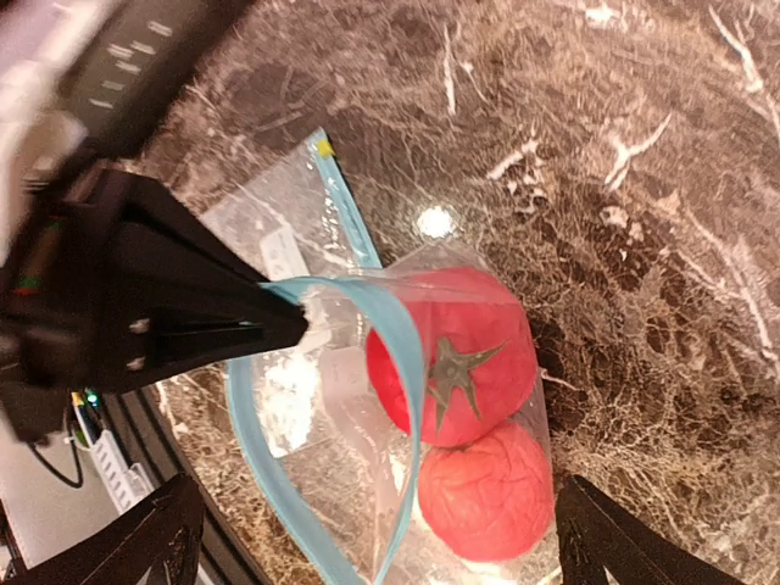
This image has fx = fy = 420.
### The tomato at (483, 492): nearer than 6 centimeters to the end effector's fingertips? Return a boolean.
false

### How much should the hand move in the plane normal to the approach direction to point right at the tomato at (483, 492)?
4.2 centimeters right, 5.2 centimeters down

